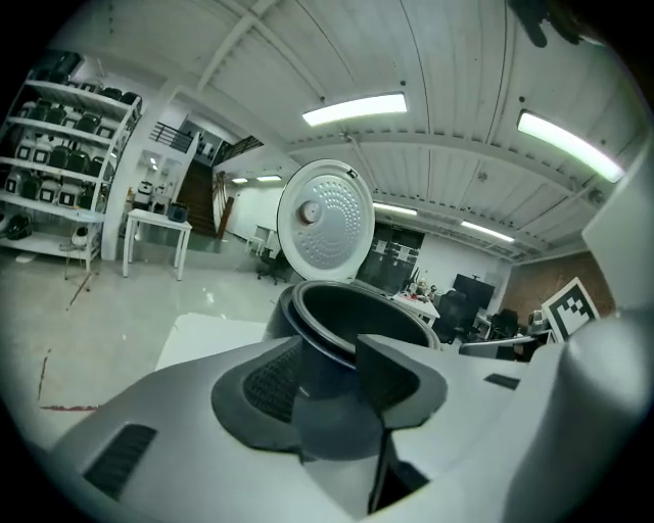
Operator: Compute the depth of the spot at x=218, y=331 in camera coordinates.
Robot: 1.1 ft
Operator: what is distance between the spot at x=218, y=331 and the spot at x=447, y=182
Robot: 11.3 ft
Operator: In this picture, how far from the camera is the spot at x=452, y=278?
Robot: 12.5 ft
Operator: Does the spot at x=428, y=165 lie beyond 5 ft of the camera? Yes or no?
Robot: yes
Operator: Along the viewing direction, how far away is the spot at x=423, y=195?
Robot: 9.8 ft
Operator: Which is the closer of the two, the spot at x=447, y=182 or the spot at x=290, y=229?
Robot: the spot at x=290, y=229
